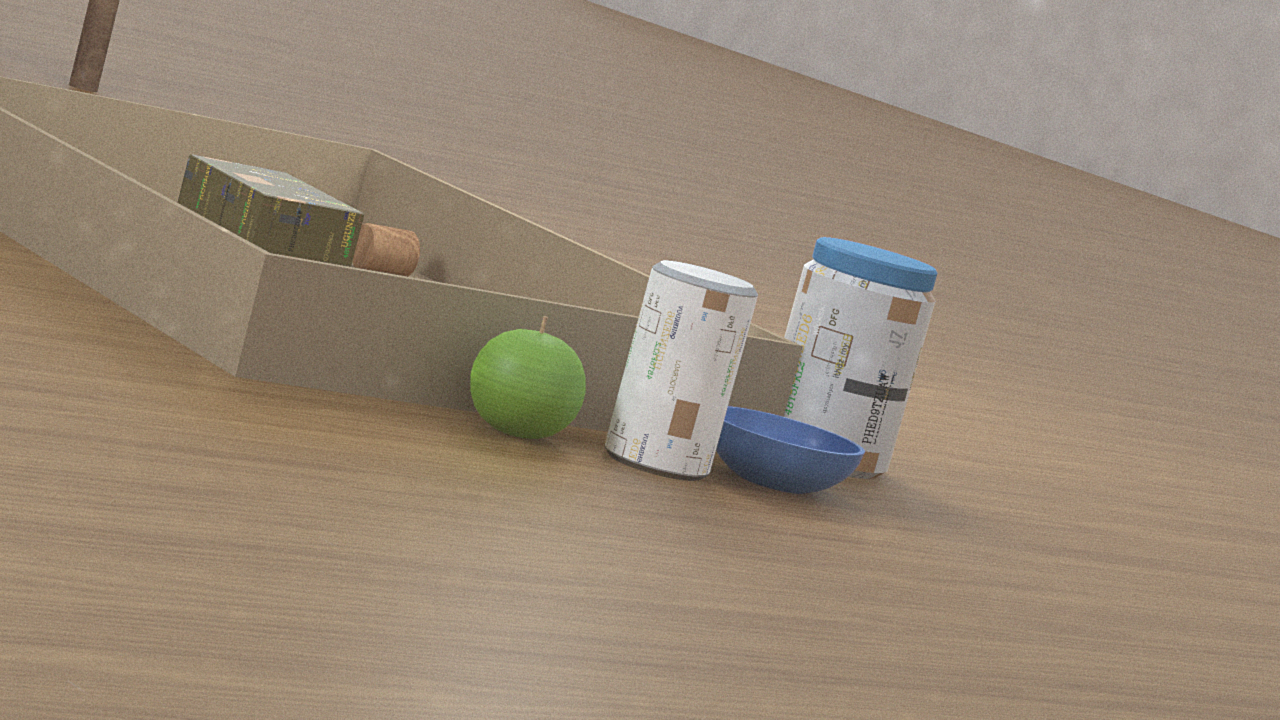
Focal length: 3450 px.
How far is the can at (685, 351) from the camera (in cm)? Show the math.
Physical span ~ 12.6 cm
Endpoints: (653, 473), (708, 269)
Apparent span = sqrt((708 - 653)**2 + (473 - 269)**2) = 211 px
Depth = focal length * physical span / apparent span = 3450 * 12.6 / 211 = 206.0 cm
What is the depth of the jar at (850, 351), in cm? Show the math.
Physical span ~ 12.3 cm
Endpoints: (828, 430), (879, 248)
Apparent span = sqrt((879 - 828)**2 + (430 - 248)**2) = 189 px
Depth = focal length * physical span / apparent span = 3450 * 12.3 / 189 = 224.5 cm
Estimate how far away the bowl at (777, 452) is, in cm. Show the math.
Physical span ~ 8.5 cm
Endpoints: (719, 436), (851, 473)
Apparent span = sqrt((851 - 719)**2 + (473 - 436)**2) = 137 px
Depth = focal length * physical span / apparent span = 3450 * 8.5 / 137 = 214.1 cm
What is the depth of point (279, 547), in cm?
162.6
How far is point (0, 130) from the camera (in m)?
2.345
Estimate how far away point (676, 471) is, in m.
2.072
